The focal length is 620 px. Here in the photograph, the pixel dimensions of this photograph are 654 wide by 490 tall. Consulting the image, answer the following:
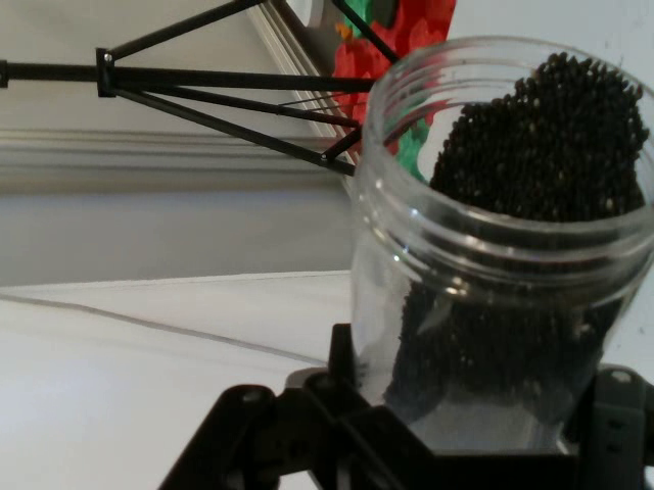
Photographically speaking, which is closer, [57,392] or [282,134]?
[57,392]

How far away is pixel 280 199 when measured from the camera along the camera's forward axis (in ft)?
3.695

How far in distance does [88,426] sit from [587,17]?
26.01 inches

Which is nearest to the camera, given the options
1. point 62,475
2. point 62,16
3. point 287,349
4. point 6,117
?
point 62,475

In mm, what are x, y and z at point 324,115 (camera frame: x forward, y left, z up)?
(1118, 5, 235)

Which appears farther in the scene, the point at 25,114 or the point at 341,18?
the point at 341,18

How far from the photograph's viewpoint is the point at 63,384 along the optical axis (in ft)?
2.428

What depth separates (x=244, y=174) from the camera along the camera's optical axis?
3.737 feet

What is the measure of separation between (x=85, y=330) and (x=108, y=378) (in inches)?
3.16

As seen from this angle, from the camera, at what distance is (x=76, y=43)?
4.953 ft

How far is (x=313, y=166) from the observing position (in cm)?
118.2

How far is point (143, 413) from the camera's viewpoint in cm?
72.7

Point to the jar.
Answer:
(502,266)

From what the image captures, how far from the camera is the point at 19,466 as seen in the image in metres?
0.660

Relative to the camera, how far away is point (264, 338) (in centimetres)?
84.3

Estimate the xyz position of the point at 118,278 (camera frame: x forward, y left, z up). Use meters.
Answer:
(0.895, 0.301, -0.048)

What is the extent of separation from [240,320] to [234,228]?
0.220 m

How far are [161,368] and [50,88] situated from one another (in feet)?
2.487
